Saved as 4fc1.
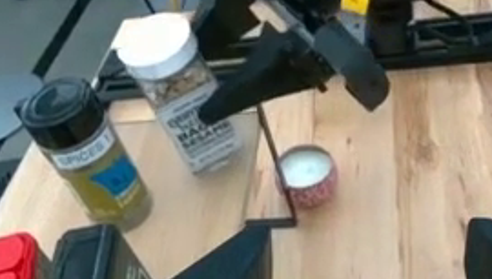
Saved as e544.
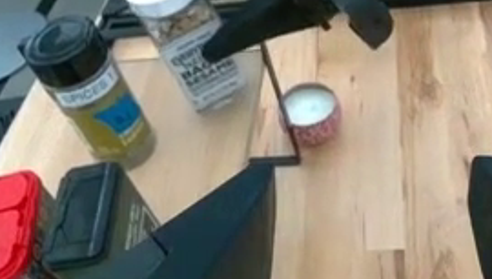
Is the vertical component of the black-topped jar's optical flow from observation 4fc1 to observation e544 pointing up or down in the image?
Up
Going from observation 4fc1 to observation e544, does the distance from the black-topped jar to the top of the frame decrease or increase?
Decrease
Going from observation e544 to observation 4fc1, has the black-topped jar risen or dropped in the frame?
Dropped
